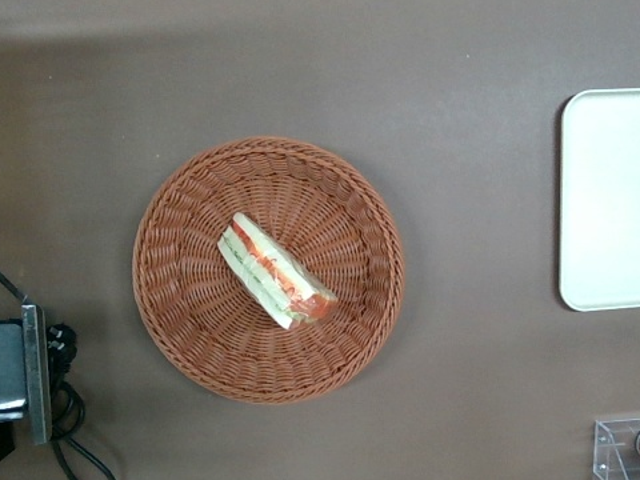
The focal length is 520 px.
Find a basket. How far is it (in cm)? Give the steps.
Position in the image: (299, 190)
Opposite edges: (134, 270), (403, 270)
Size in the image = 403 - 134 = 269 px
Actual size ≈ 28.9 cm
Distance = focal length · actual size / size in the image = 520 · 28.9 / 269 = 55.9 cm
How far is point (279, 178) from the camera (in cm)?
58.4
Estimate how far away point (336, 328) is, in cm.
61.9
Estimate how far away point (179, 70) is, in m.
0.567
